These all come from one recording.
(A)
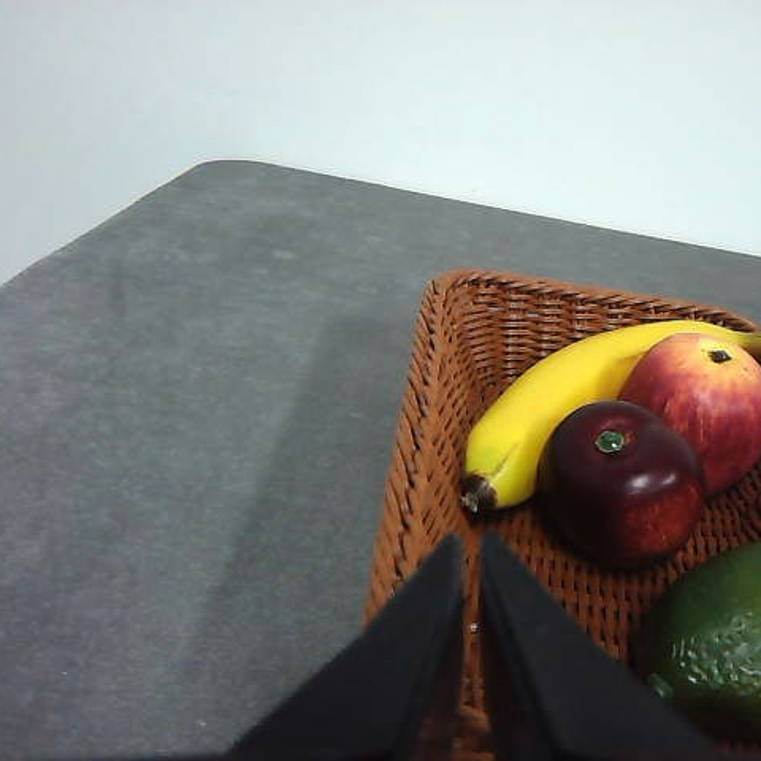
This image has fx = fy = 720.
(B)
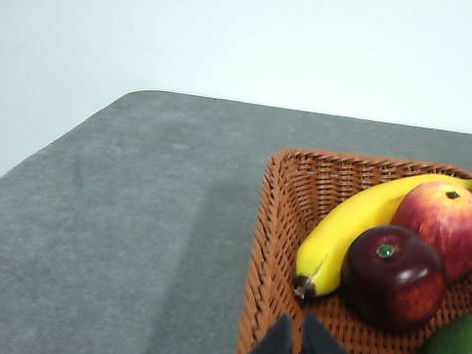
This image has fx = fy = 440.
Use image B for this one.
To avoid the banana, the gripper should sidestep left.
